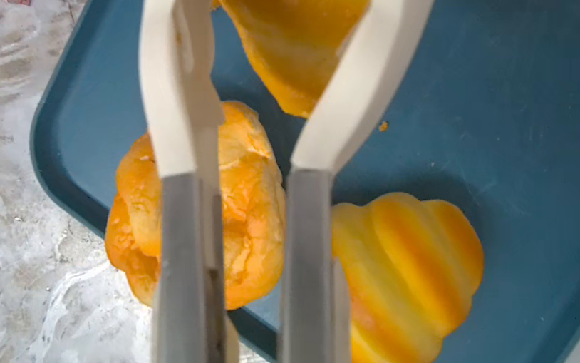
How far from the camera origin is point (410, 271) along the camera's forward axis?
7.56 inches

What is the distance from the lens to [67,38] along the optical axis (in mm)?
250

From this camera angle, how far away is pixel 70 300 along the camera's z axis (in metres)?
0.263

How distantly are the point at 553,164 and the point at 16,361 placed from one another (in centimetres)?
29.6

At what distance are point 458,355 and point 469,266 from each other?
5.6 cm

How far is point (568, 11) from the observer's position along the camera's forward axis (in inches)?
8.55

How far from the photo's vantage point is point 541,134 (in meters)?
0.223

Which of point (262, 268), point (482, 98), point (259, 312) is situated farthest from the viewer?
point (259, 312)

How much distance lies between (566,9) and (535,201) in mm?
80

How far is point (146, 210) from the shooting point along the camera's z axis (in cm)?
19.4

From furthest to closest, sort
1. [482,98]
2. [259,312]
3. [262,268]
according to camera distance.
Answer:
1. [259,312]
2. [482,98]
3. [262,268]

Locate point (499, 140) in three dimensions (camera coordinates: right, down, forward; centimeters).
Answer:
(9.3, -1.9, 22.5)

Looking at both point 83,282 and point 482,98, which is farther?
point 83,282

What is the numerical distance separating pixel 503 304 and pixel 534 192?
0.163 ft

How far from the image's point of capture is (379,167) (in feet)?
0.758

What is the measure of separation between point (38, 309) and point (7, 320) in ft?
0.069

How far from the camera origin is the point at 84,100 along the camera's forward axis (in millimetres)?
248

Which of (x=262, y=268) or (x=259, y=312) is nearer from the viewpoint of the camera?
(x=262, y=268)

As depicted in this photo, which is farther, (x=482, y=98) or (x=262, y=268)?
(x=482, y=98)

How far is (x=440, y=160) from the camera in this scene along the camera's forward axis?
22.8 centimetres

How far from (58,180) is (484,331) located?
0.224 m

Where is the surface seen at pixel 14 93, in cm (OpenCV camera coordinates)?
(-15.7, -4.7, 25.7)

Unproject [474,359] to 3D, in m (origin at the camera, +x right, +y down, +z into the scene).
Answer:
(0.084, 0.076, 0.237)
